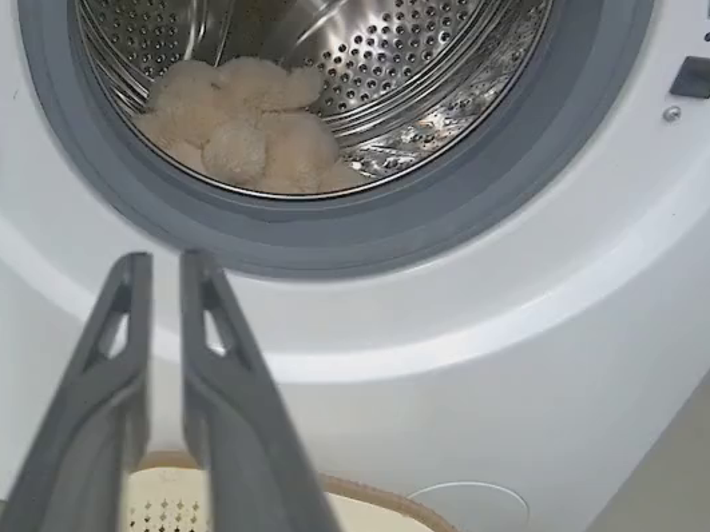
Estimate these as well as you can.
Weighing the point at (x=244, y=88) against the point at (x=548, y=44) for camera distance, the nearer is the point at (x=548, y=44).
The segment joining the point at (x=244, y=88) and the point at (x=548, y=44) has a length of 26.7 cm.
The point at (x=326, y=170) sits 62.0 cm from the camera.
The estimated depth of the point at (x=423, y=338) from the camera is 49.9 cm.
Relative to the camera, the point at (x=7, y=265) sits at a depth of 40.0 cm.
The straight-line distance between the point at (x=423, y=338) and the point at (x=7, y=265) is 29.7 cm.
The point at (x=326, y=170) lies at a distance from the point at (x=115, y=239) of about 24.8 cm.
